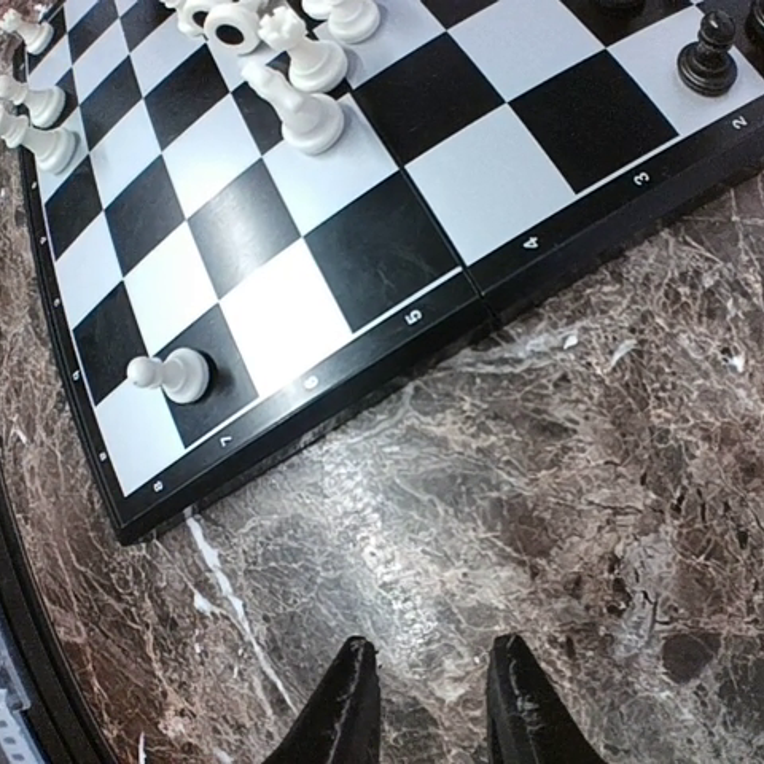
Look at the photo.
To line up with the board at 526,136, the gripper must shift right.
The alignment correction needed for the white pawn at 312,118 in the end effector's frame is 3.2 cm to the left and 9.4 cm up.
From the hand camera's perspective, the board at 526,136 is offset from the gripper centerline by 8.9 cm up.
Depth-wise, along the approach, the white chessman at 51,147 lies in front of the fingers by 12.6 cm.
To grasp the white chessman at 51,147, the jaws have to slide left.
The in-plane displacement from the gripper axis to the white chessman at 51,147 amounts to 15.0 cm to the left and 10.0 cm up.
